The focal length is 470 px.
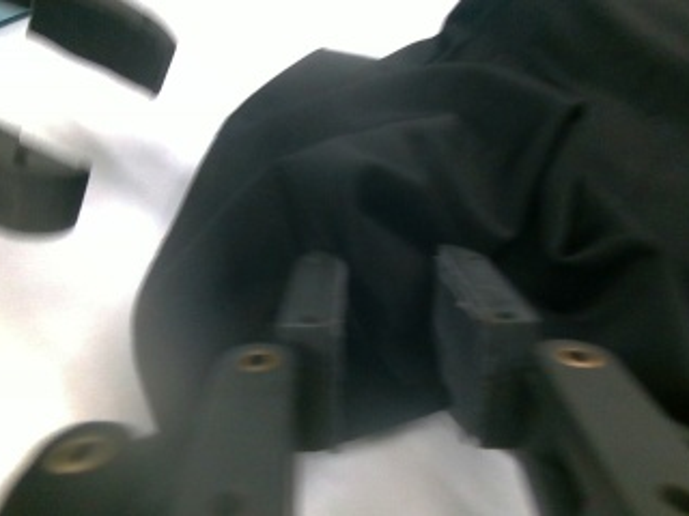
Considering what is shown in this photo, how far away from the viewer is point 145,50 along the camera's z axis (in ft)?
0.48

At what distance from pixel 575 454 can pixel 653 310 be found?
0.140ft

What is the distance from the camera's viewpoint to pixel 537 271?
3.78 inches

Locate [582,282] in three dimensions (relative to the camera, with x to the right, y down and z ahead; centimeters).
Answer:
(4.7, 0.5, 9.2)

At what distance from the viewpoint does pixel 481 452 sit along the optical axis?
4.58 inches

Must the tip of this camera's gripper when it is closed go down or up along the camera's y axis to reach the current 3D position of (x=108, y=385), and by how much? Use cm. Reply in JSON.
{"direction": "down", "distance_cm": 3.1}

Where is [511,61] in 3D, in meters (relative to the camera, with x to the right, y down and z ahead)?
(0.068, -0.080, 0.189)

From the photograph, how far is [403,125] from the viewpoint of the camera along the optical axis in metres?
0.12

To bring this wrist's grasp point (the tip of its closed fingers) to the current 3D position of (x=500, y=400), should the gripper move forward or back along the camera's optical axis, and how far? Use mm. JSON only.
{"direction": "back", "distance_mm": 42}

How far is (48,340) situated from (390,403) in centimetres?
11.1

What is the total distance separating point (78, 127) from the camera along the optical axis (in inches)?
7.68

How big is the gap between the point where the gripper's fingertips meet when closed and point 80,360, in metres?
0.10

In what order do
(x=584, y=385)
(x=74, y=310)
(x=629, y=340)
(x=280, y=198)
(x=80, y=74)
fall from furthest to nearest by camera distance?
(x=80, y=74)
(x=74, y=310)
(x=280, y=198)
(x=629, y=340)
(x=584, y=385)

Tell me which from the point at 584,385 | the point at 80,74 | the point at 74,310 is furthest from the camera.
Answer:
the point at 80,74

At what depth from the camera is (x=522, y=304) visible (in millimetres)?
76

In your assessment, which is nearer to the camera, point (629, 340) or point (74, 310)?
point (629, 340)

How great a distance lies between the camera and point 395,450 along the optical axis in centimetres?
11.4

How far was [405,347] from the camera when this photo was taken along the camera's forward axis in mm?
99

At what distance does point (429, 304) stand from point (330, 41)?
15.8 centimetres

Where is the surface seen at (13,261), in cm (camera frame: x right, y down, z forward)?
(-11.4, 0.1, 16.1)

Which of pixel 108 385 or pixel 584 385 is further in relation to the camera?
pixel 108 385

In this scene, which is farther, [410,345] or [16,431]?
[16,431]

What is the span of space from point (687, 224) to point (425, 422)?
10.4 centimetres

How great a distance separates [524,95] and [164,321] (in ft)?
0.34

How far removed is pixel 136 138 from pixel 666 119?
0.20 metres

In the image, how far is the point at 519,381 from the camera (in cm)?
7.1

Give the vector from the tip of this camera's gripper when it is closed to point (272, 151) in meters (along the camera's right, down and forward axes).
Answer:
(-0.030, -0.037, 0.021)
